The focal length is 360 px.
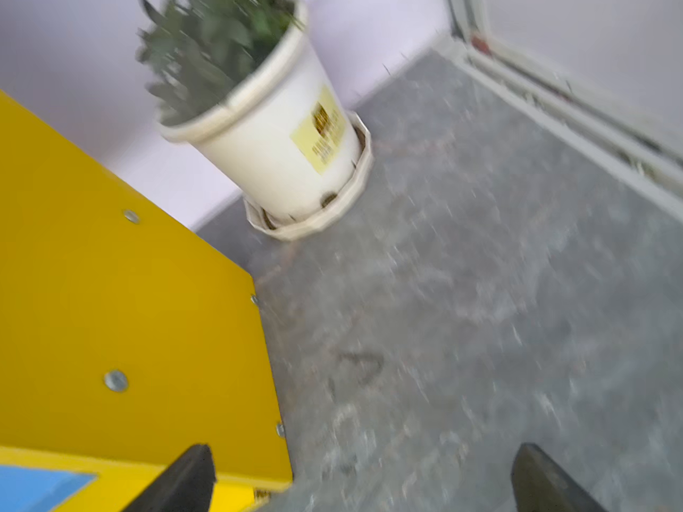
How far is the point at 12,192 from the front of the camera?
7.70 inches

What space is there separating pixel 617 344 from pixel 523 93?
0.239 metres

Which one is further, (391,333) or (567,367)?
(391,333)

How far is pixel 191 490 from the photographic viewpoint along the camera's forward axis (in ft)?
0.289

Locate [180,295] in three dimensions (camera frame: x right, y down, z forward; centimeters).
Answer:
(-11.6, 2.7, 26.8)

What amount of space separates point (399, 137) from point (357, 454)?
288 mm

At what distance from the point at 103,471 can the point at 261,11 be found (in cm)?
28.0

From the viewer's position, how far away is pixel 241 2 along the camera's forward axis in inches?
10.36

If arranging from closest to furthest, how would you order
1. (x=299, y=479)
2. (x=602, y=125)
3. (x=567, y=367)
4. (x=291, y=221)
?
(x=567, y=367)
(x=299, y=479)
(x=602, y=125)
(x=291, y=221)

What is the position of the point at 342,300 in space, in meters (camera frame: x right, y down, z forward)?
(0.002, 0.037, 0.316)

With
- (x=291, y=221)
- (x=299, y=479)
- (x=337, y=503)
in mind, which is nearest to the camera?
(x=337, y=503)

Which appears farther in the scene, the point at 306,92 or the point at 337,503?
the point at 306,92

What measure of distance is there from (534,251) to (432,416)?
0.129m

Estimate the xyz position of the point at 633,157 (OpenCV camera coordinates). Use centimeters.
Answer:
(21.5, -6.8, 25.2)

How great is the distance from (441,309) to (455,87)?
23.9 centimetres

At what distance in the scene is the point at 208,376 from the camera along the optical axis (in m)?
0.242

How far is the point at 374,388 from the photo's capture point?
0.261 metres

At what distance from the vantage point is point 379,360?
270 millimetres

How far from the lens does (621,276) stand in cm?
21.2

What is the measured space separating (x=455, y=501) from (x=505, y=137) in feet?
0.879

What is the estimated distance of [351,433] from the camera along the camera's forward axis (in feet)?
0.831

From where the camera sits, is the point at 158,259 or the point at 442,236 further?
the point at 442,236

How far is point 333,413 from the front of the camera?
0.268 meters
